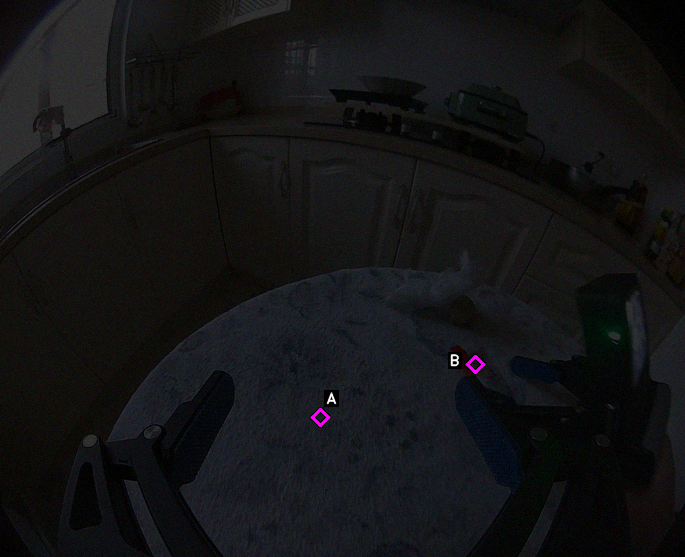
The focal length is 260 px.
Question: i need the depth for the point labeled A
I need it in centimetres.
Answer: roughly 18.9cm

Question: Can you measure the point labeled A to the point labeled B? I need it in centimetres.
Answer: roughly 15.2cm

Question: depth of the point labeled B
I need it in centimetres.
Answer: roughly 23.0cm

